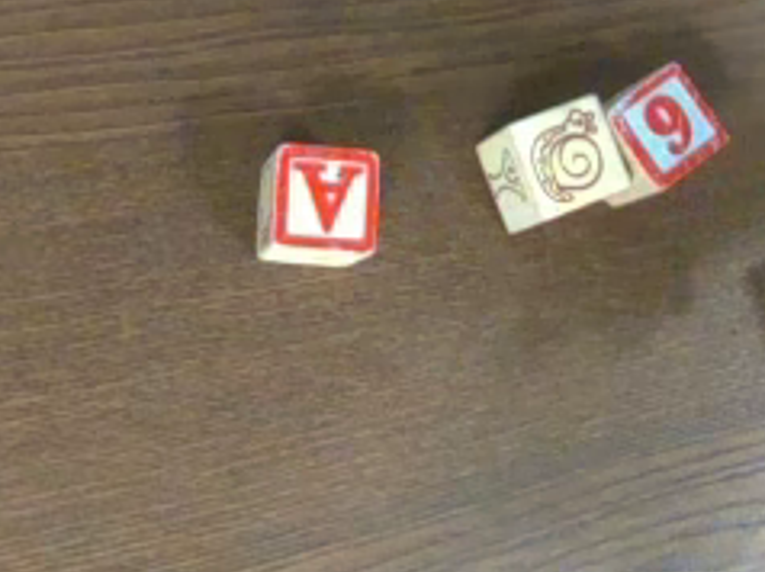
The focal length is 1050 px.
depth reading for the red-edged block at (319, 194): 11.6 inches
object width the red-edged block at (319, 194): 1.3 inches
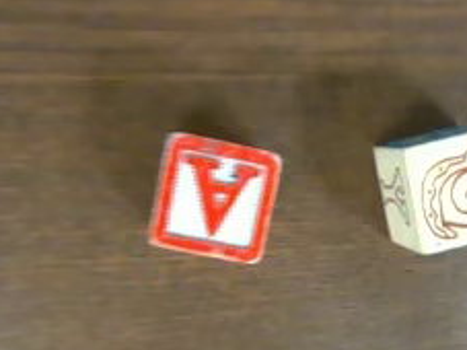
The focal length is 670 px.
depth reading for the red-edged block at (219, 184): 6.9 inches
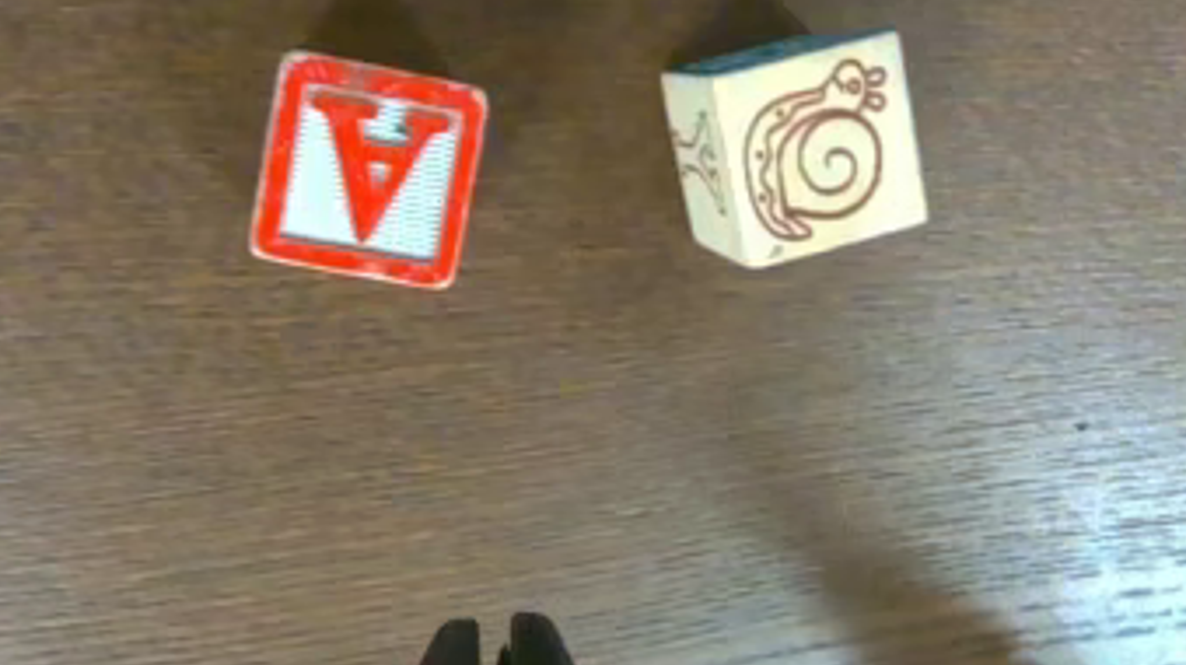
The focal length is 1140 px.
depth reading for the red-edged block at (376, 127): 6.4 inches
